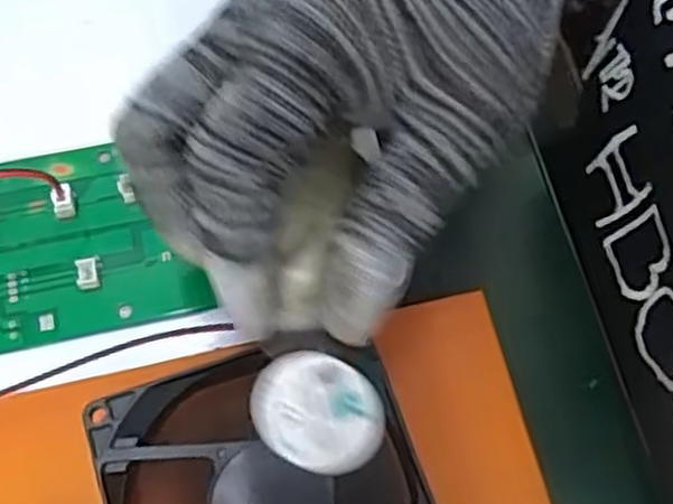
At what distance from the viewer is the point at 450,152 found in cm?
19.8

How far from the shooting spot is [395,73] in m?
0.190

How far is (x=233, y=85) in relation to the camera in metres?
0.184

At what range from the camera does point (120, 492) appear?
217 millimetres

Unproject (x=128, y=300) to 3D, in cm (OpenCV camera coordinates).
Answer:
(-6.6, 1.5, 26.0)

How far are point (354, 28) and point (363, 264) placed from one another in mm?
57

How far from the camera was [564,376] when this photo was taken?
0.919 ft

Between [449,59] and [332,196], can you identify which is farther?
[332,196]

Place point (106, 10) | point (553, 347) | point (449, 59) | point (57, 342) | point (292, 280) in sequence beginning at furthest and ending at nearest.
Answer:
point (106, 10)
point (553, 347)
point (57, 342)
point (292, 280)
point (449, 59)

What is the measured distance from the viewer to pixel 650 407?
0.766 feet

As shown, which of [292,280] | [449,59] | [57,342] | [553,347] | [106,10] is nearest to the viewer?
[449,59]

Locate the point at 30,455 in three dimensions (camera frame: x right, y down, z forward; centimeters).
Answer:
(-8.8, 5.9, 23.8)

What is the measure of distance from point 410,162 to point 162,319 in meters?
0.102

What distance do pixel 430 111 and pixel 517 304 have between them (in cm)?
11.3

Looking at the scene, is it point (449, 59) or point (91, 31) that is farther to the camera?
point (91, 31)

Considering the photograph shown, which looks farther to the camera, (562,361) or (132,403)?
(562,361)

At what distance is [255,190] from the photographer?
7.16 inches

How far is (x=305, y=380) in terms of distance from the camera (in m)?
0.199

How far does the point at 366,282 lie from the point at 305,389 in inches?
1.16

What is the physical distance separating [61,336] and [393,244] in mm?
118

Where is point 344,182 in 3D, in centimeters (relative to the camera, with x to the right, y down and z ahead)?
(0.2, -1.8, 21.1)

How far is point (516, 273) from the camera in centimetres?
28.7

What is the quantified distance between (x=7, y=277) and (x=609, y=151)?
19.1 cm
